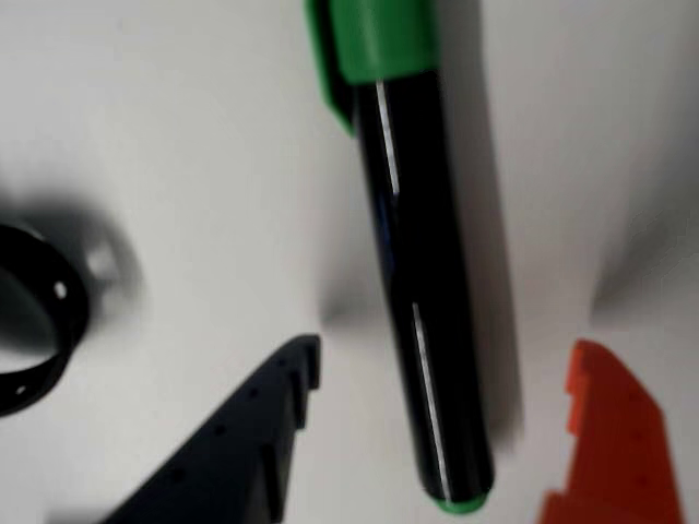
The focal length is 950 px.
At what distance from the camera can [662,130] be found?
0.329 feet

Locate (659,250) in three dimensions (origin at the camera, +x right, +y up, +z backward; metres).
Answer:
(0.035, 0.000, -0.108)

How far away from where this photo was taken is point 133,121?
0.348 ft

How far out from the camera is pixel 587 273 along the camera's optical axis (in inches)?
4.34

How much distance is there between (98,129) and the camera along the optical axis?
107 mm

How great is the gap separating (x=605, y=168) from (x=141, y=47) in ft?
0.170

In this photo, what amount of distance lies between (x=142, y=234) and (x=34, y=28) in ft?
0.086

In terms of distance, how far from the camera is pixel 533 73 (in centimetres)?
9.9

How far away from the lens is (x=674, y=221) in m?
0.106

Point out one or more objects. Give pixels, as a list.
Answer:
- green marker (419, 272)

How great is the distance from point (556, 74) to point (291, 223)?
0.034m

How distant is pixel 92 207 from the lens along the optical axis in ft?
0.368

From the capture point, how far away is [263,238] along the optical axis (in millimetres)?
112

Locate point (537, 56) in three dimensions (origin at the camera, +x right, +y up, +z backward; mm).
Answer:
(19, 20, -97)
